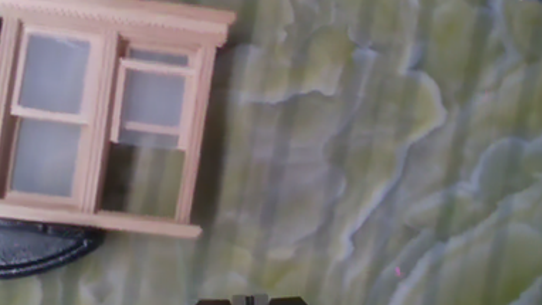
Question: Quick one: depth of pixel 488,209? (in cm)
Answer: 44.3

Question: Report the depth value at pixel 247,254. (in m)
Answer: 0.432

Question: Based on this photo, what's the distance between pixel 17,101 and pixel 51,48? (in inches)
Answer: 1.6

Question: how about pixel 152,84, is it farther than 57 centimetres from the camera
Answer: No.

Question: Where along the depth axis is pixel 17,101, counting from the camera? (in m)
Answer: 0.403

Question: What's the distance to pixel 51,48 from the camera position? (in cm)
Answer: 40.8

